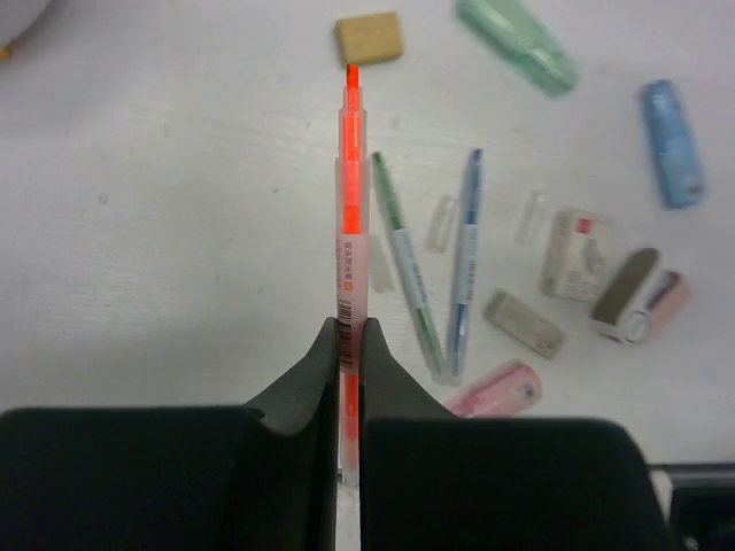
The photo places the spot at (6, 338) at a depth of 22cm.
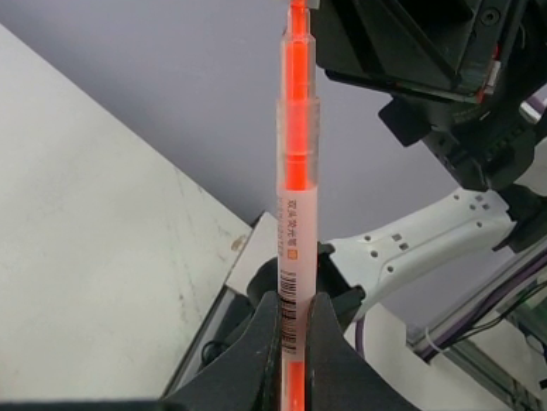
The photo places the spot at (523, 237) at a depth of 52cm.
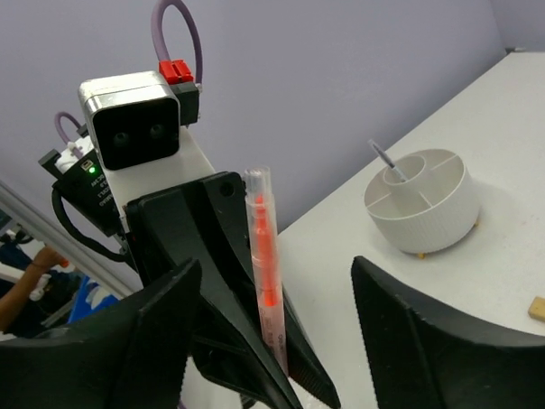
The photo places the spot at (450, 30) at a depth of 78cm.
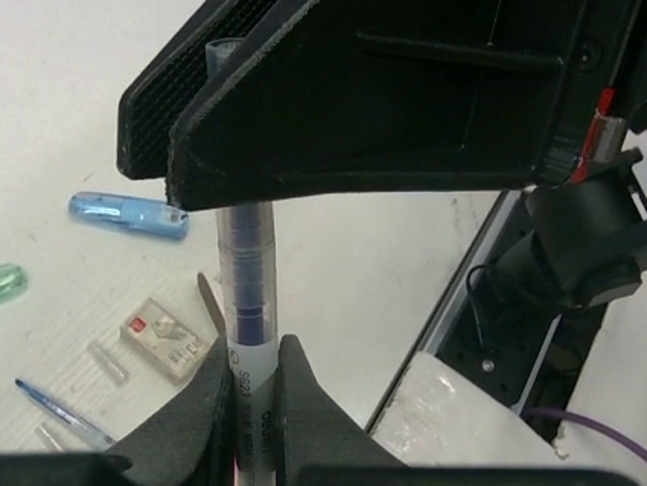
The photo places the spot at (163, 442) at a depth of 8cm.
